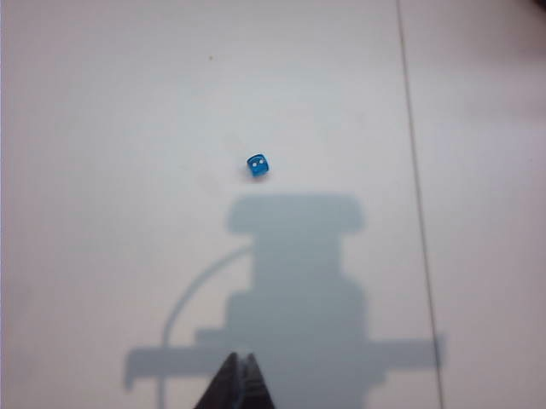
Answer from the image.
The gap between the jaw tips and the blue die is about 16.8 centimetres.
